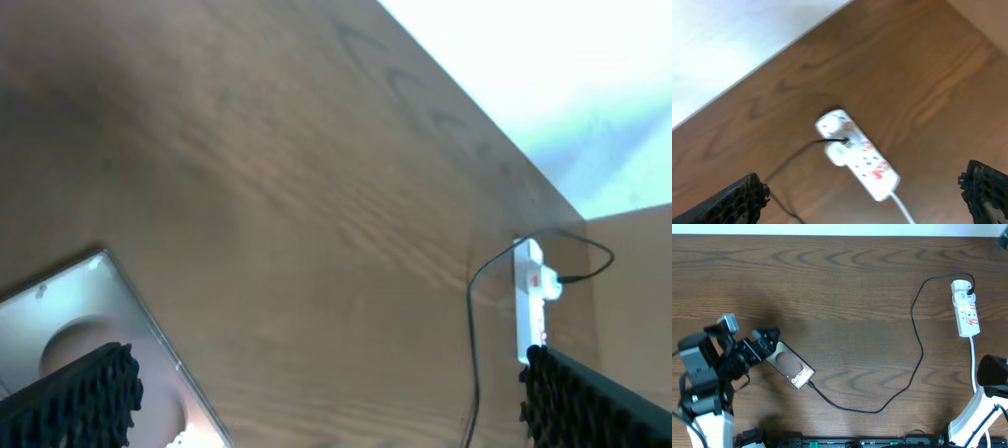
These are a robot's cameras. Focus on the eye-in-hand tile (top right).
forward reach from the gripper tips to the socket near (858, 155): 27.1 centimeters.
